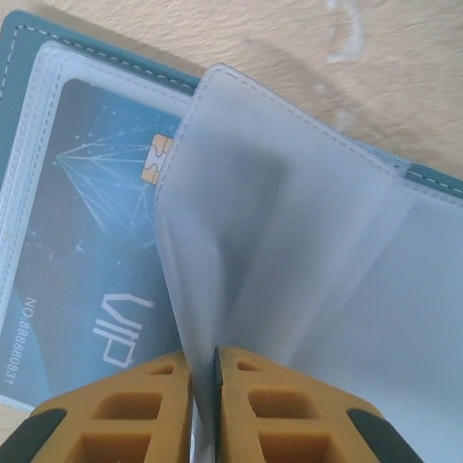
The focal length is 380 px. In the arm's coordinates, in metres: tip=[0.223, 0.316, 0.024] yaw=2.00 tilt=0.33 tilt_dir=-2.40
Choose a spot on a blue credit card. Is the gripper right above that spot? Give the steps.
Blue credit card: at (89, 315)
Going straight down, the gripper lands at: (206, 366)
Offset right in the image ≈ -0.030 m
Offset up in the image ≈ 0.011 m
Image right, in the arm's axes = (cos(yaw), sin(yaw)) = (cos(2.00), sin(2.00)) = (-0.416, 0.909)
Image up, in the arm's axes = (-sin(yaw), cos(yaw)) = (-0.909, -0.416)
Move = offset right * image right + offset up * image up = -0.030 * (-0.416, 0.909) + 0.011 * (-0.909, -0.416) = (0.002, -0.032) m
Target = tip + move = (0.223, 0.316) + (0.002, -0.032) = (0.225, 0.284) m
Distance to move = sqrt(0.002^2 + (-0.032)^2) = 0.032 m
Lined up (within 0.02 m)? 0.032 >= 0.02, so no
